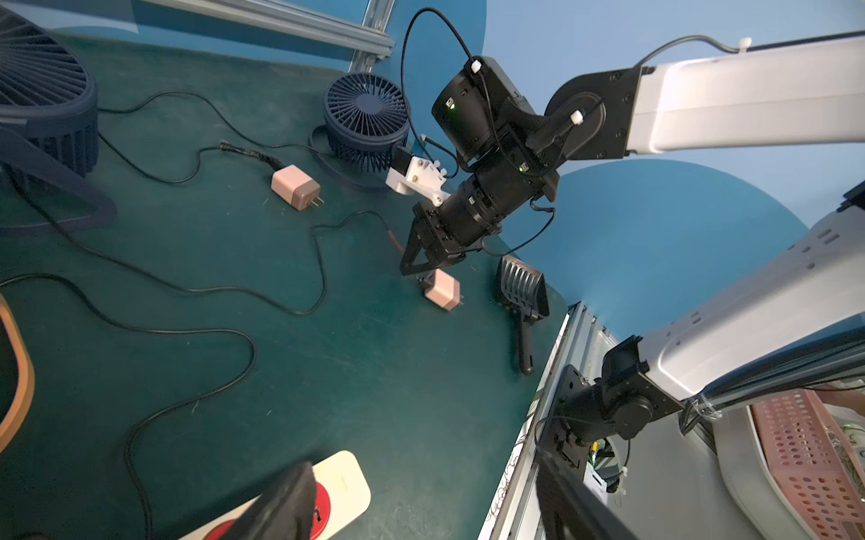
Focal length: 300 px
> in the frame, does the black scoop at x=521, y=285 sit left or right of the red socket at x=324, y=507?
right
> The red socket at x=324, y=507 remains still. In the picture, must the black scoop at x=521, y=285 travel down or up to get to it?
down
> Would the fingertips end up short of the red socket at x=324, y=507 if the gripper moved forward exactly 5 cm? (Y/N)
Y
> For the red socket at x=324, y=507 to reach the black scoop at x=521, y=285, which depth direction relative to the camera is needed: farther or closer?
farther
